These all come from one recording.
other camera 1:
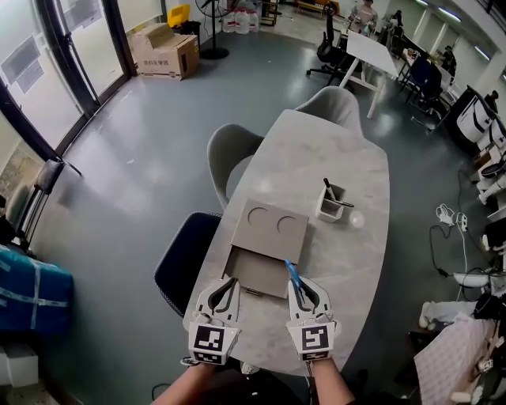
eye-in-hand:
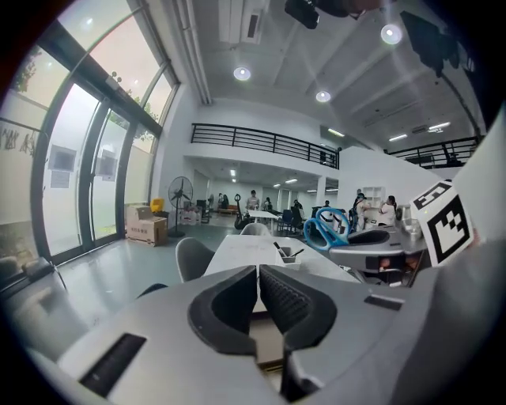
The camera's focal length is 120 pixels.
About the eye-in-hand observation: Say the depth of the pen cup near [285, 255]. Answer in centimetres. 55cm.
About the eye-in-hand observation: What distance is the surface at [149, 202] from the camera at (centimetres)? That's 250cm.
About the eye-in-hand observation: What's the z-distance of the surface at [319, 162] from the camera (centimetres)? Roughly 436cm from the viewpoint.
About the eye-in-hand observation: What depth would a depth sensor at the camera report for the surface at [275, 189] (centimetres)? Its depth is about 653cm.
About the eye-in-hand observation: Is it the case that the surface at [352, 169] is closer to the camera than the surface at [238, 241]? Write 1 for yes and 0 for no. 0
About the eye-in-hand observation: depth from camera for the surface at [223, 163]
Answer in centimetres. I'd estimate 467cm.
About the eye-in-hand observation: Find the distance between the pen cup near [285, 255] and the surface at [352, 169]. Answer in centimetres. It comes to 479cm.
